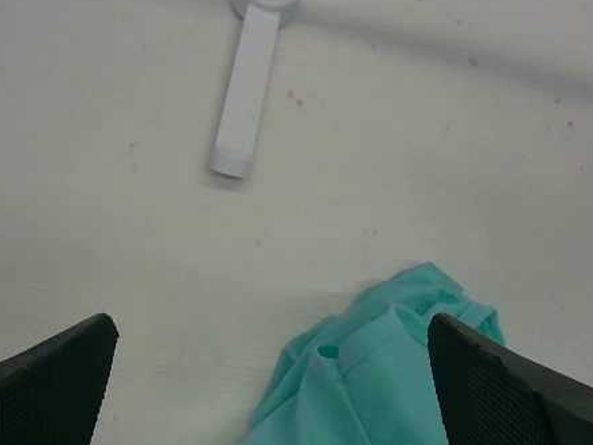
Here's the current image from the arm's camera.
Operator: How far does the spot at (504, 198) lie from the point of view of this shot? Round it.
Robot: 18 in
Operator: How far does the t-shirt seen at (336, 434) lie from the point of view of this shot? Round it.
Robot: 11 in
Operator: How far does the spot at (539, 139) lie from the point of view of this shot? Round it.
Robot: 19 in
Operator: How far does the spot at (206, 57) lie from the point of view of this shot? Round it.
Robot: 18 in
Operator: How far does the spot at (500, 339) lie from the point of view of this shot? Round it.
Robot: 15 in
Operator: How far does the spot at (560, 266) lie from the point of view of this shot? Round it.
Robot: 17 in
